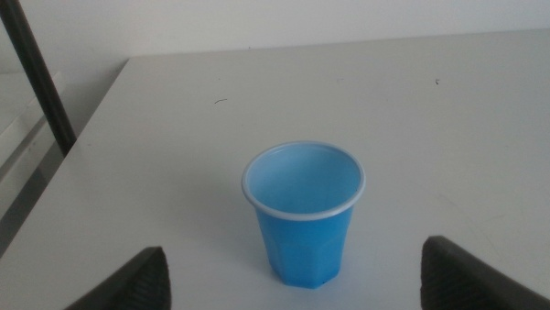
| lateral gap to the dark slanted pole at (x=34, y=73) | left: 246 mm |
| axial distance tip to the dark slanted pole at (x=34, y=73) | 306 mm |
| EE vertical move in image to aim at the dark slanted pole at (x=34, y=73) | up |
